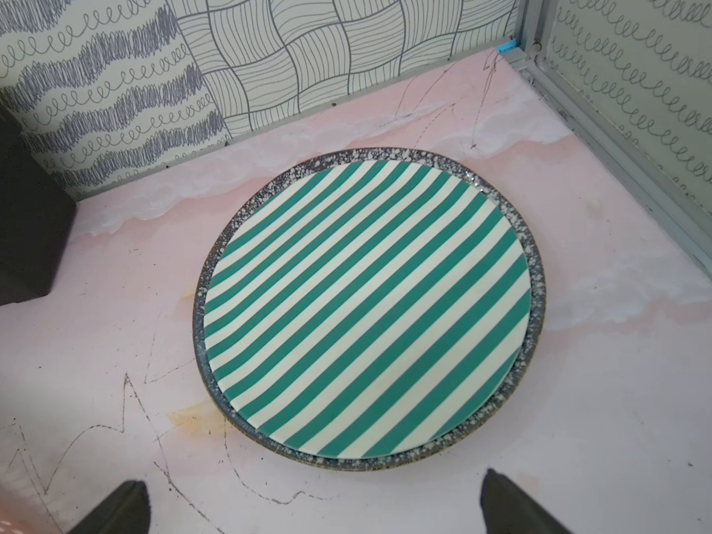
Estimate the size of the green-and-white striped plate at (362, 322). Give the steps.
Actual size ≈ 25.7 cm
Edge pixels: (256, 438), (471, 179)
Size in pixels = √((471 − 256)² + (438 − 179)²) = 337 px
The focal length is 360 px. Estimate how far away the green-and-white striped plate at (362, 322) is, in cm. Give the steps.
Depth = focal length × actual size ÷ size in pixels = 360 × 25.7 ÷ 337 = 27.5 cm
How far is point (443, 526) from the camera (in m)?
0.209
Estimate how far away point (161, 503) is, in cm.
25.8
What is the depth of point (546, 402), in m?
0.226
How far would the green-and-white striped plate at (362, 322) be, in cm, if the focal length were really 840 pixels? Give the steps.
Depth = focal length × actual size ÷ size in pixels = 840 × 25.7 ÷ 337 = 64.1 cm
